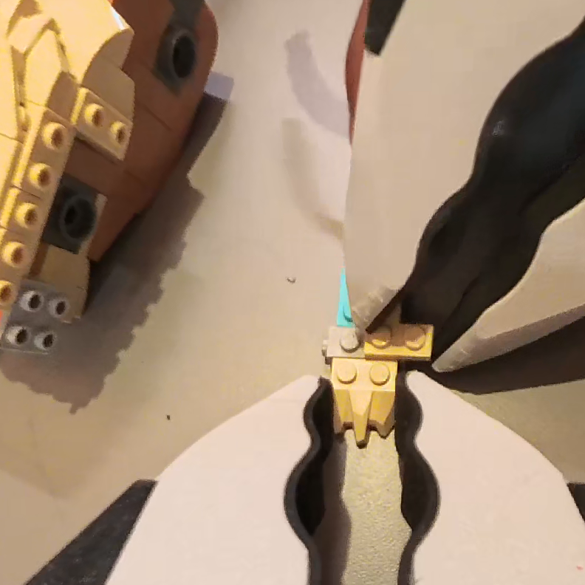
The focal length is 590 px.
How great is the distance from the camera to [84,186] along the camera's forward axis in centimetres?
15.9

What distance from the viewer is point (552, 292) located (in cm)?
11.7

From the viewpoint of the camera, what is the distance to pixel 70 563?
7.7cm

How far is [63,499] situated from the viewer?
14.9cm

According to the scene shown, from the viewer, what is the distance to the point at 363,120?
0.383 feet

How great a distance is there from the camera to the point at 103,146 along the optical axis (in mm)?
147
